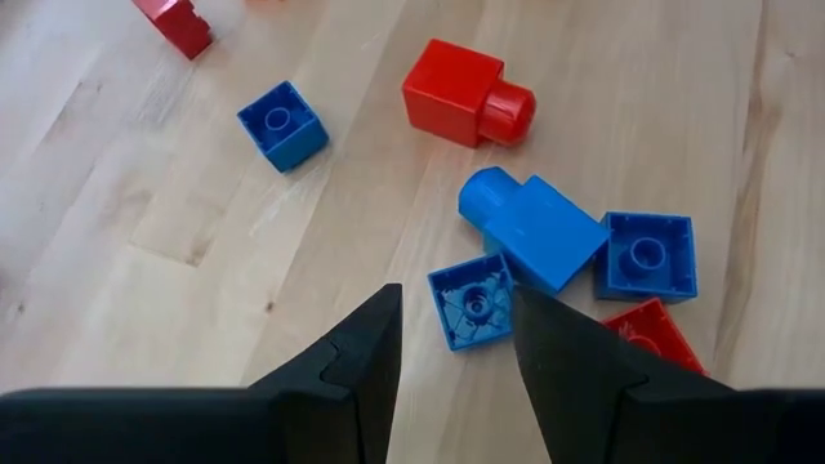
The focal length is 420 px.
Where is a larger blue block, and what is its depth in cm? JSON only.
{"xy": [534, 226], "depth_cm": 16.2}
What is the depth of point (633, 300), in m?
0.171
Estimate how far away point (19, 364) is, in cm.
20.5
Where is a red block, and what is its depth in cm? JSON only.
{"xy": [468, 107], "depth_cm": 18.3}
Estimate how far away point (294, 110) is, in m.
0.213
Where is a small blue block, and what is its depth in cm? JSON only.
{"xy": [646, 262], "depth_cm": 16.8}
